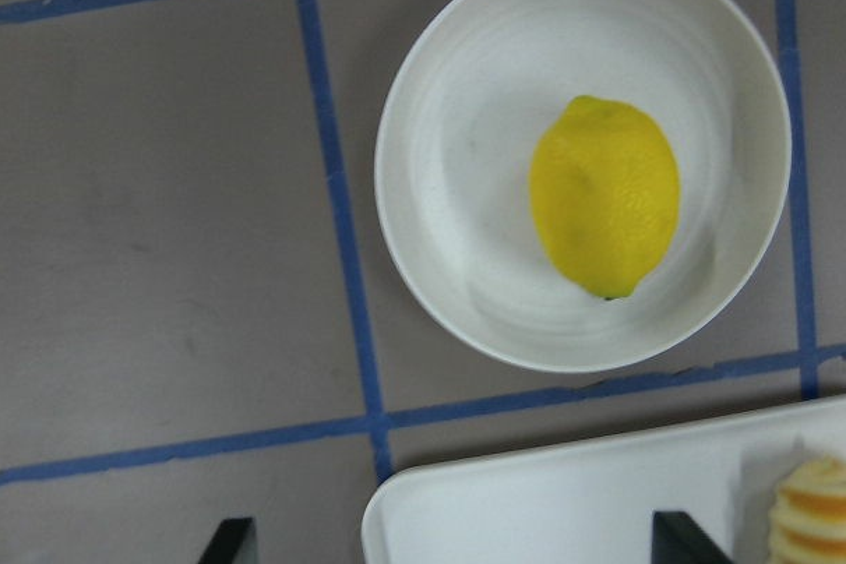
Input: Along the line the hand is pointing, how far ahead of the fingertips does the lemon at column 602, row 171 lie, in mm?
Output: ~124 millimetres.
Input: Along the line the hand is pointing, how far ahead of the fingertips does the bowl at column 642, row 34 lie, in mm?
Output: ~175 millimetres.
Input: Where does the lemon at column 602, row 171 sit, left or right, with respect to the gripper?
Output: Right.
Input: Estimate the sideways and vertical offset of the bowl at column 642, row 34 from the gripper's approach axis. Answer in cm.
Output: Right by 10.4 centimetres; up by 17.0 centimetres.
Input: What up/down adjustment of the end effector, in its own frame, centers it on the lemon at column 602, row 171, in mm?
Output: Up by 99 millimetres.
